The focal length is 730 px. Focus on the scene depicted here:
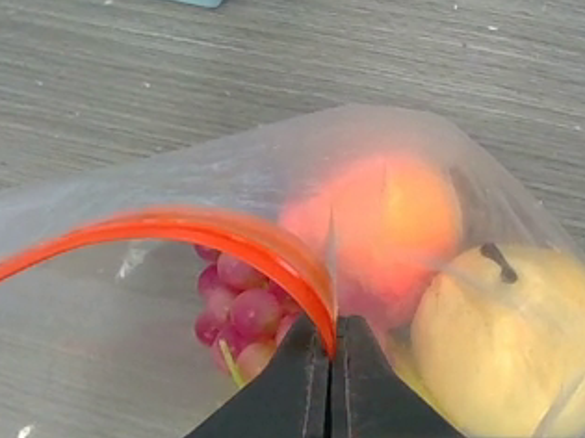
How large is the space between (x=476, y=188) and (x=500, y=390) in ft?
0.430

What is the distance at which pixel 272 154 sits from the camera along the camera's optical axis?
366 millimetres

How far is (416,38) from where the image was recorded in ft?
1.197

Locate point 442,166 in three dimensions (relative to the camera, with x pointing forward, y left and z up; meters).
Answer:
(0.345, -0.072, 0.025)

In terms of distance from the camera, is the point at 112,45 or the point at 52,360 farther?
the point at 112,45

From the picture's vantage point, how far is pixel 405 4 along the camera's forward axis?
1.211 ft

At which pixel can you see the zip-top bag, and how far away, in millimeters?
[186,179], 369 millimeters

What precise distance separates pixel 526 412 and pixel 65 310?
0.241 meters

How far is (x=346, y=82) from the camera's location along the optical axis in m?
0.368

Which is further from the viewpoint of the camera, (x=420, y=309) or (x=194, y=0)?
(x=194, y=0)

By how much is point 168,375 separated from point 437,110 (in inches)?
7.31

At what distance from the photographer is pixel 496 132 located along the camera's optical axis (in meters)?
0.348

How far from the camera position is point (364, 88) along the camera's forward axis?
36.6 centimetres

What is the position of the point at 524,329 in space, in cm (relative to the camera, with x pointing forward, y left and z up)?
(22.7, -7.4, -3.5)

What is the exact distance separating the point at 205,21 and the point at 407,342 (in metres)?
0.217

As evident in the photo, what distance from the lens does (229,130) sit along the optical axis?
14.83 inches

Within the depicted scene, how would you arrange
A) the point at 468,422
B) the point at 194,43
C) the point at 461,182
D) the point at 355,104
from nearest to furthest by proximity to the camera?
the point at 468,422
the point at 461,182
the point at 355,104
the point at 194,43

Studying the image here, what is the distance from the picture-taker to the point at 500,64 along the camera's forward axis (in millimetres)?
354
